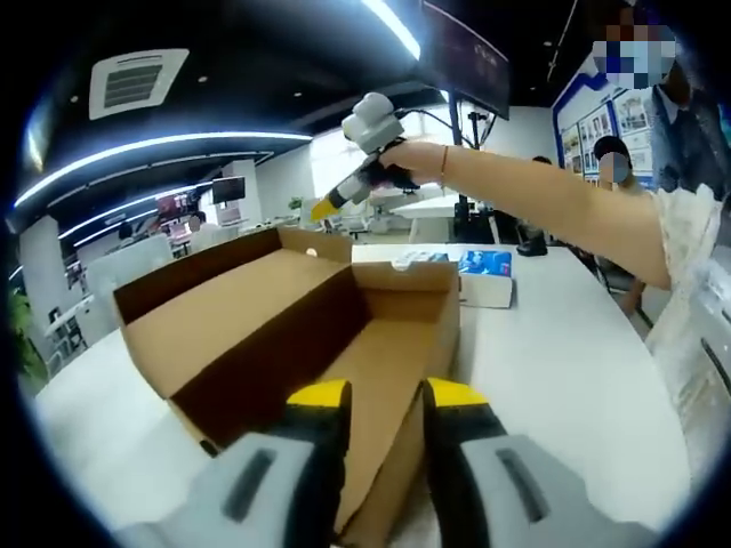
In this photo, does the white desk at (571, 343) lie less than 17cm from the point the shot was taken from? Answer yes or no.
no
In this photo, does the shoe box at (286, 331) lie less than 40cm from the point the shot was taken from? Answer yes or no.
yes
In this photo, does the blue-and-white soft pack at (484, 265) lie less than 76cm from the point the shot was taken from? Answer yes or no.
yes
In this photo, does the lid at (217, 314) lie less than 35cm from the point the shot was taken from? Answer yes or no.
yes
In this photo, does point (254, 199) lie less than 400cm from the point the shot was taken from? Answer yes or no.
no
